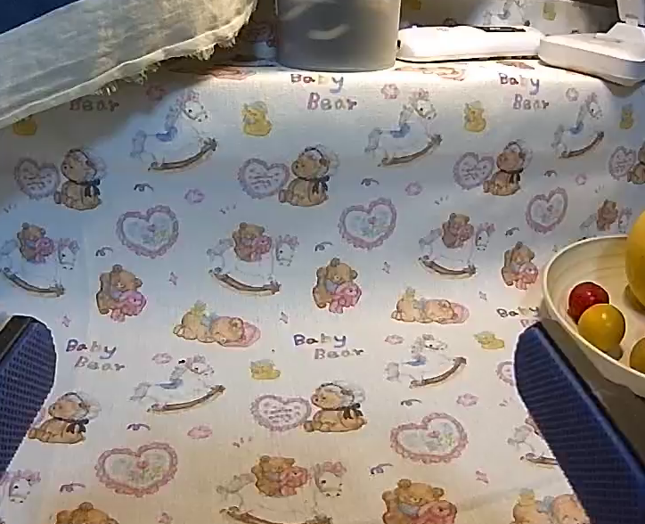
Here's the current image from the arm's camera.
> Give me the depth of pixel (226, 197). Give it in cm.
about 30.9 cm
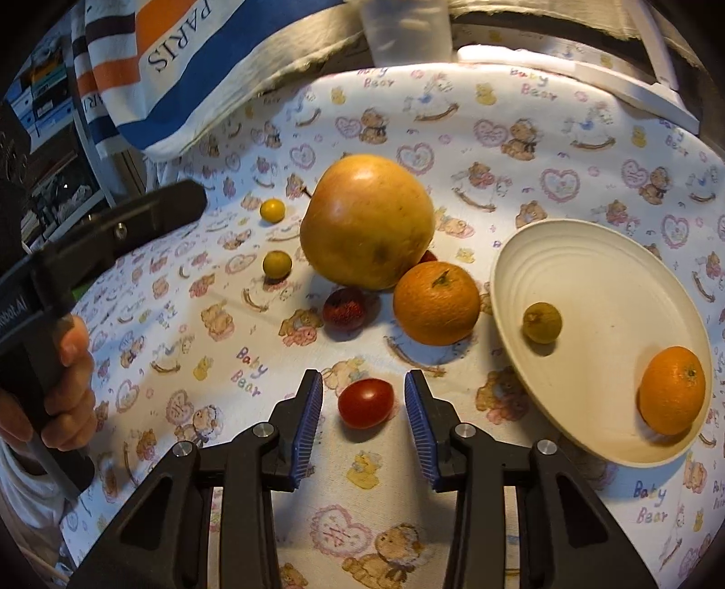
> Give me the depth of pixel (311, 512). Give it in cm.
about 10.4 cm
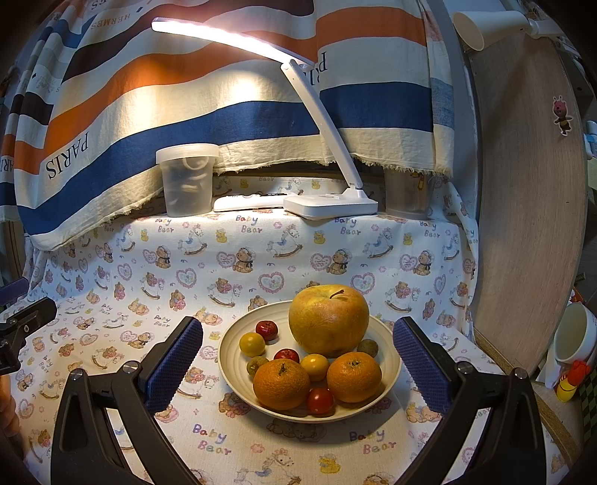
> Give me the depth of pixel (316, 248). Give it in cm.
about 30.8 cm
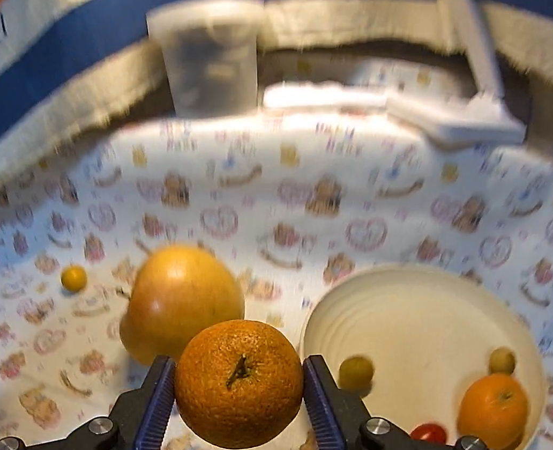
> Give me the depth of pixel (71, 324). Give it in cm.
about 25.0 cm
